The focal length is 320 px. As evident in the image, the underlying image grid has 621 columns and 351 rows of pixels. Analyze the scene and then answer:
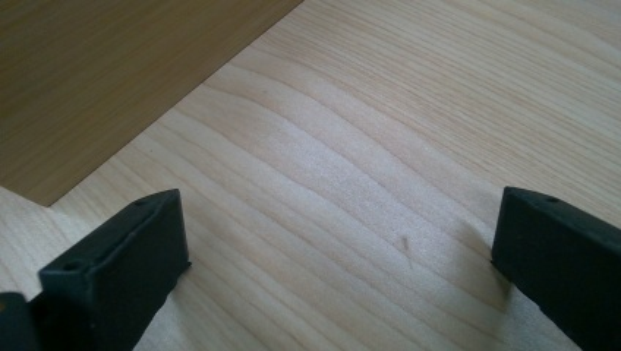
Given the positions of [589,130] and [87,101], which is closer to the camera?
[87,101]

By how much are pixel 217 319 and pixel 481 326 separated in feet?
0.243

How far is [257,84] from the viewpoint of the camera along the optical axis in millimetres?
127

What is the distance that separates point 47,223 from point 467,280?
132 mm

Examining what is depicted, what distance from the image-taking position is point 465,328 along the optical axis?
0.289 ft

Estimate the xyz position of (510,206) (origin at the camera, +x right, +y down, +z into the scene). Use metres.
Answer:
(0.050, 0.008, 0.078)

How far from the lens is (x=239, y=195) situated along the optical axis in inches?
4.16

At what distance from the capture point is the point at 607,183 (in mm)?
108

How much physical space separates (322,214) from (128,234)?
2.26 inches

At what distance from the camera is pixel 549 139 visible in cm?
11.6

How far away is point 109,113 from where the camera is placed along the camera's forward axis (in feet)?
0.335

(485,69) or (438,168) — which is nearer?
(438,168)

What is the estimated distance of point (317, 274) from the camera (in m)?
0.094

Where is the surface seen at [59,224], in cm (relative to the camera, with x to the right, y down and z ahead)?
(-8.0, 1.5, 10.1)

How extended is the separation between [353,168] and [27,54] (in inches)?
3.71

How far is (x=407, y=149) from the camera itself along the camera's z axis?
11.4cm

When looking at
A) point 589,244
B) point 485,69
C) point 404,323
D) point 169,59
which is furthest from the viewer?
point 485,69
